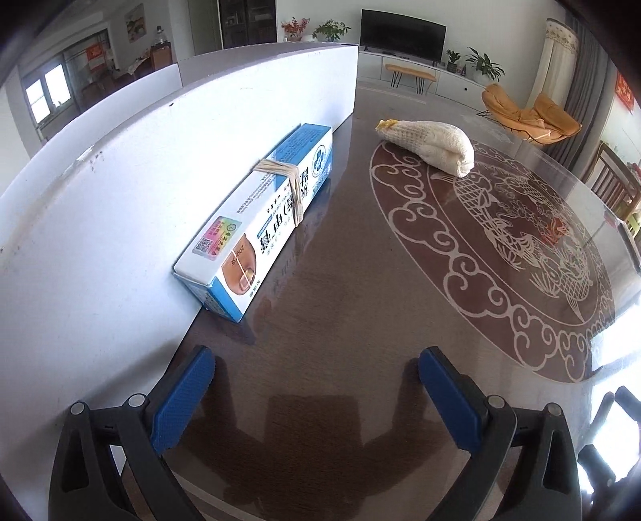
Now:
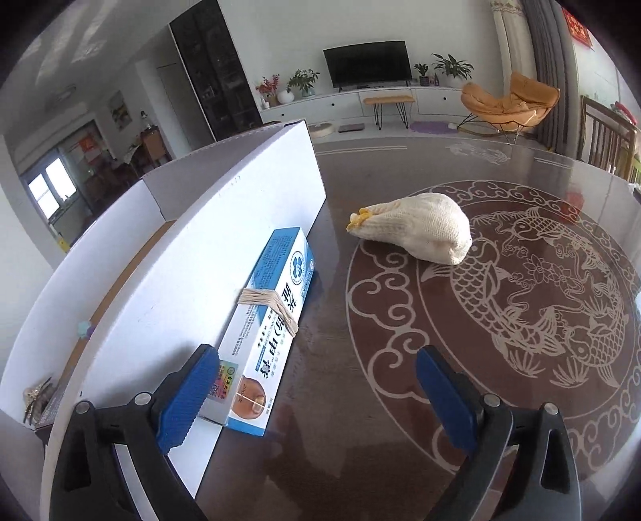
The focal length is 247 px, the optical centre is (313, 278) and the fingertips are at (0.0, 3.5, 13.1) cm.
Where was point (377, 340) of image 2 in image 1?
[395, 201]
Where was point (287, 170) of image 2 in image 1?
[332, 76]
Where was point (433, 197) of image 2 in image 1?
[450, 126]
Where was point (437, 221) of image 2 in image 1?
[453, 137]
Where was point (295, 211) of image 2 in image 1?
[327, 113]
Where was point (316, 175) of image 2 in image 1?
[353, 91]
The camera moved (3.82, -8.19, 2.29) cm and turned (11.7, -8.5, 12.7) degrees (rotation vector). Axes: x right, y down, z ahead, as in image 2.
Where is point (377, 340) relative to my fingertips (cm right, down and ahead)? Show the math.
Match in image 1: (395, 201)
Lens distortion: too large to triangulate
Depth by eye ~ 15.9 cm
Right of the camera ~ 4.3 cm
Down from the camera ~ 4.2 cm
Offset = (right, down, depth) - fingertips = (4.3, 4.2, 15.9) - (0.0, 3.5, 13.1) = (4.3, 0.7, 2.8) cm
Would closing now pinch that exact spot? no
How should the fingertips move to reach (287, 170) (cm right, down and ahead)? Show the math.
Match in image 1: (332, 76)
Lens distortion: too large to triangulate
Depth by eye ~ 21.5 cm
Right of the camera ~ -2.4 cm
Down from the camera ~ -10.1 cm
Offset = (right, down, depth) - fingertips = (-2.4, -10.1, 21.5) - (0.0, 3.5, 13.1) = (-2.4, -13.6, 8.4) cm
Would closing now pinch that exact spot? no
